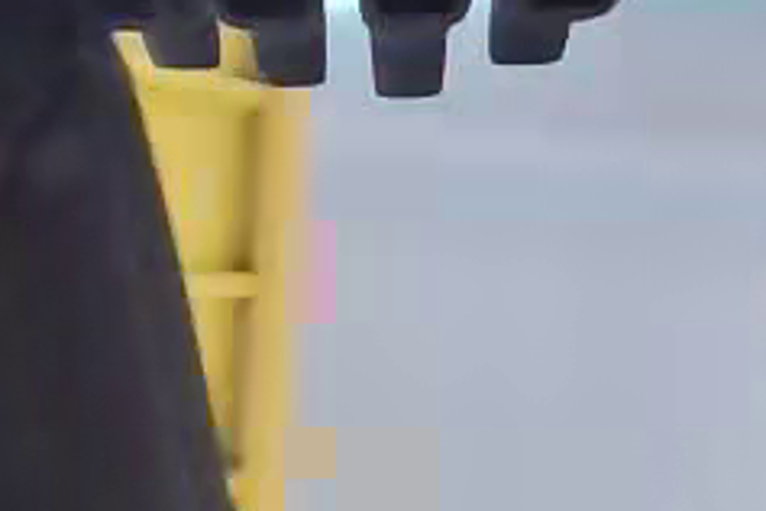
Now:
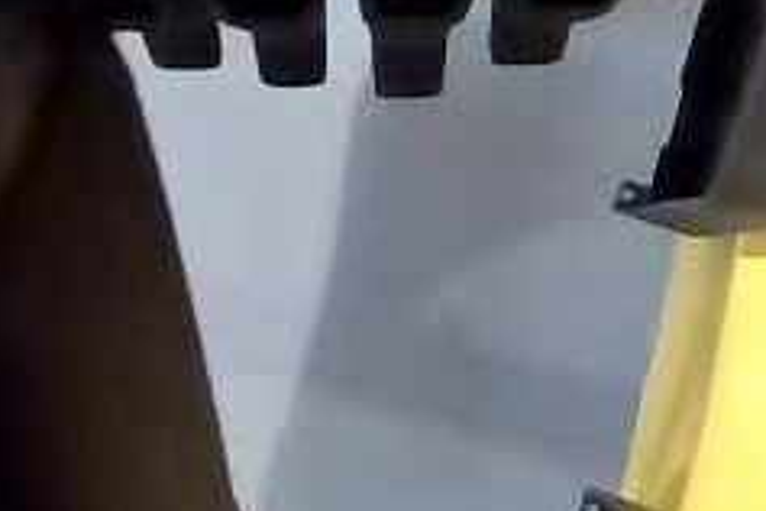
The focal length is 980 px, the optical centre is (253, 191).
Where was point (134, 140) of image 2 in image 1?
on the gripper
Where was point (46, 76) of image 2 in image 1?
on the gripper
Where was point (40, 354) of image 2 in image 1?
on the gripper
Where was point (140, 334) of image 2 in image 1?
on the gripper
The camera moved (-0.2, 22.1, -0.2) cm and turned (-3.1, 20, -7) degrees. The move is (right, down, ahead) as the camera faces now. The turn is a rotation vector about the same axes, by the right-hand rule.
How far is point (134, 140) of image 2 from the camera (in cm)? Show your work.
Same point in image 1: it moves with the camera, so can't triangulate
Depth ≈ 7.6 cm
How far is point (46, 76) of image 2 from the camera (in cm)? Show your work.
Same point in image 1: it moves with the camera, so can't triangulate
Depth ≈ 6.5 cm
